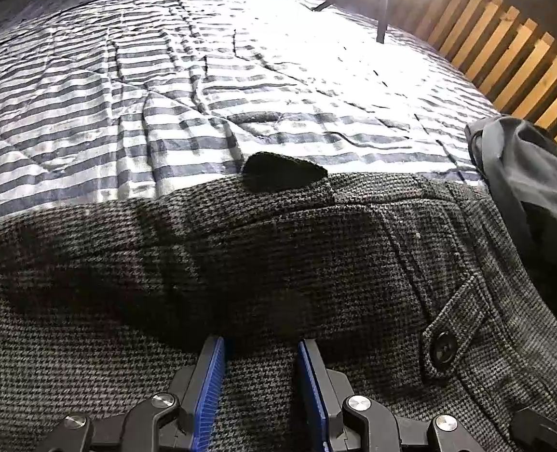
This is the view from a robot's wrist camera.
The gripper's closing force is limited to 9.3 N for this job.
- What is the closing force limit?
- The closing force limit is 9.3 N.
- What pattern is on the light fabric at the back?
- It has dark stripes on a white background.
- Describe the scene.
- A dark grey textured garment with a buttoned tab lies in front of a striped, wrinkled cloth. Two gripper fingers with blue inner pads reach in from the bottom edge. Wooden slats and a grey fabric are visible on the right.
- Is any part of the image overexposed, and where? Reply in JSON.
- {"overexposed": true, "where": "top of the image, on the light cloth"}
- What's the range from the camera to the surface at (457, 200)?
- Maybe 153 millimetres.
